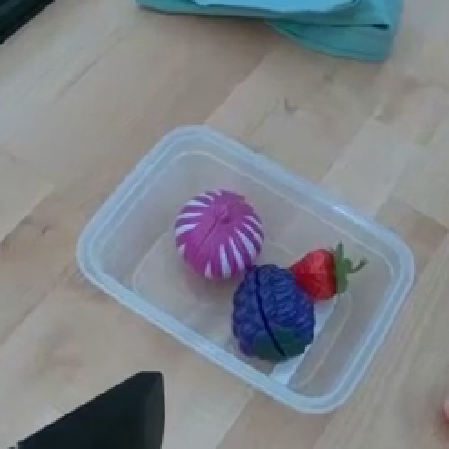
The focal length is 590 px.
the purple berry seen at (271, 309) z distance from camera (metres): 0.334
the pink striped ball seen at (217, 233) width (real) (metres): 0.053
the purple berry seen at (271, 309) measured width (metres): 0.048
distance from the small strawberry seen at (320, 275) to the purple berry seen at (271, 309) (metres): 0.045
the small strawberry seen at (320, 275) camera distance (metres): 0.361
